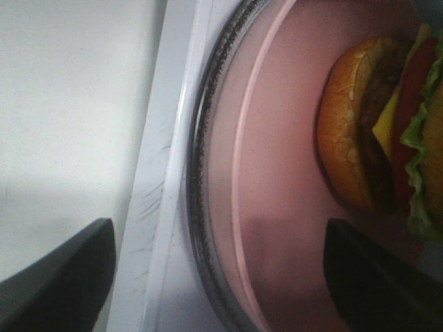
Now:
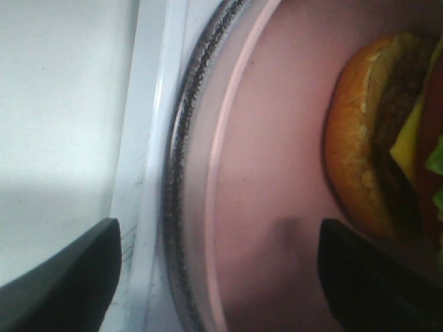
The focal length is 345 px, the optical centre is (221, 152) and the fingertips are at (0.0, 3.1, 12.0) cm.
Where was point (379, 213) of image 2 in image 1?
[361, 185]
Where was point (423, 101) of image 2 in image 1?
[399, 91]
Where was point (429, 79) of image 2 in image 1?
[405, 74]
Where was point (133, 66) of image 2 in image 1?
[158, 60]
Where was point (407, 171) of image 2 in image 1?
[384, 146]
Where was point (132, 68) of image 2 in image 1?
[157, 63]
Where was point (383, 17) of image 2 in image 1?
[369, 23]
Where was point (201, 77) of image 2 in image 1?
[223, 61]
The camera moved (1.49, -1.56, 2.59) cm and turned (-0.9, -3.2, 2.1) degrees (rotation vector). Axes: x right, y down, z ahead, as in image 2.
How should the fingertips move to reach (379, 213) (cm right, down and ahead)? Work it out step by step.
In image 1: (361, 185)
Lens distortion: small
Corrected for the turn = (361, 185) rotated by (0.9, 3.2, -2.1) degrees = (385, 175)
Shift in y = 175 - 213 = -38 px
Pixels from centre = 175 - 152 = 23 px
Depth = (focal length × move down - pixels from centre × move ahead) / shift = (345 × (-1.56) - 23 × 2.59) / (-38) = (-538.2 - 59.57) / (-38) = -597.77 / (-38) = 15.7 cm
Right of the camera = (x - centre x) × depth / focal length = (379 - 221) × 15.7 / 345 = 7.2 cm
Down from the camera = (y - centre y) × depth / focal length = (213 - 152) × 15.7 / 345 = 2.8 cm
Offset = (right, down, depth) - fingertips = (7.2, 2.8, 15.7) - (0.0, 3.1, 12.0) = (7.2, -0.3, 3.7) cm
Between the fingers? no
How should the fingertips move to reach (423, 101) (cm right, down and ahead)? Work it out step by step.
In image 1: (399, 91)
Lens distortion: small
Corrected for the turn = (399, 91) rotated by (0.9, 3.2, -2.1) degrees = (422, 76)
Shift in y = 76 - 101 = -25 px
Pixels from centre = 76 - 152 = -76 px
Depth = (focal length × move down - pixels from centre × move ahead) / shift = (345 × (-1.56) - (-76) × 2.59) / (-25) = (-538.2 - (-196.84)) / (-25) = -341.36 / (-25) = 13.7 cm
Right of the camera ≈ 7.9 cm
Down from the camera ≈ -2.0 cm
Offset = (right, down, depth) - fingertips = (7.9, -2.0, 13.7) - (0.0, 3.1, 12.0) = (7.9, -5.1, 1.7) cm
Between the fingers? no
